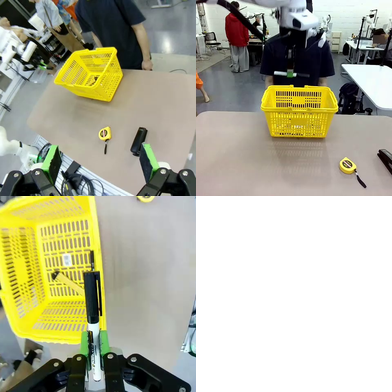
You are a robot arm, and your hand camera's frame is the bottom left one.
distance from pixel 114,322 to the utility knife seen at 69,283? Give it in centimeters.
21.9 cm
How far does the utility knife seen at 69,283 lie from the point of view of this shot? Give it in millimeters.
482 mm
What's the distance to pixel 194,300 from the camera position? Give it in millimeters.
476 mm
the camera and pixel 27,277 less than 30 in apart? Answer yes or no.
yes
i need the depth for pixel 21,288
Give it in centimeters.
38.7 cm
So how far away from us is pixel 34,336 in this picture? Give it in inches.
14.3 in
